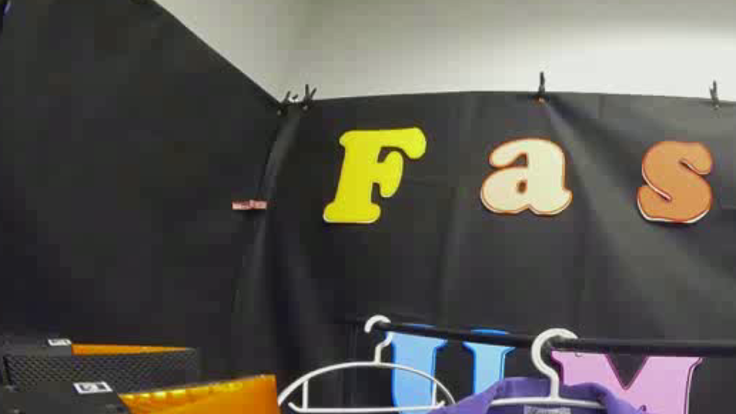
| the spot at pixel (712, 130) z-depth (m) | 0.899 |
| the spot at pixel (722, 97) z-depth (m) | 0.944 |
| viewer distance to the spot at pixel (323, 16) (m) | 2.340 |
| extra depth of the spot at pixel (539, 94) over the spot at pixel (642, 291) (m) | 0.334 |
| farther from camera (the spot at pixel (193, 221) vs the spot at pixel (558, 39)) | spot at pixel (558, 39) |
| Euclidean the spot at pixel (558, 39)–the spot at pixel (712, 130) (m) | 0.915 |
